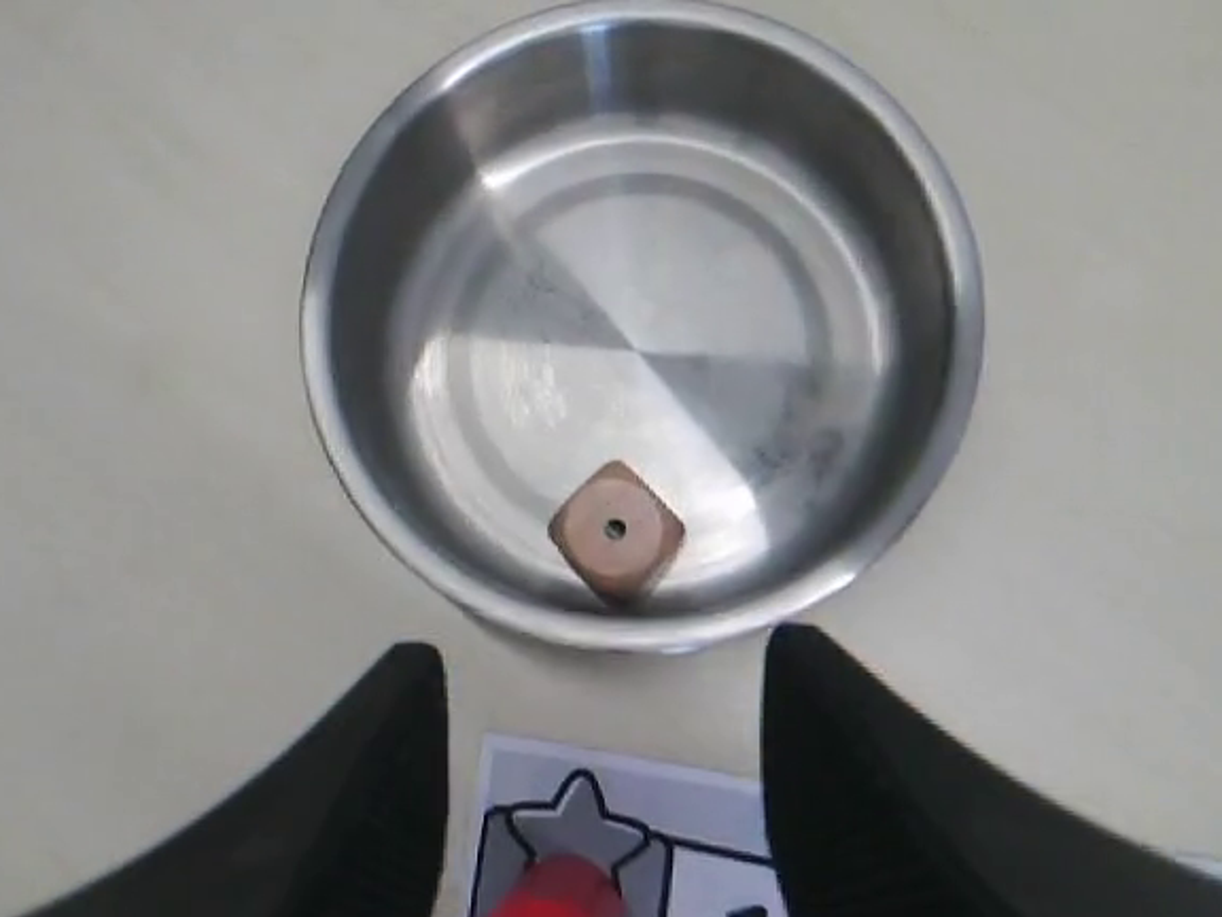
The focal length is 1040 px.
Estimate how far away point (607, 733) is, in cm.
29.6
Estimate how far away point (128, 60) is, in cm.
35.5
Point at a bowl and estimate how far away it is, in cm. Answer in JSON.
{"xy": [641, 234], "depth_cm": 32.2}
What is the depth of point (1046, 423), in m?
0.303
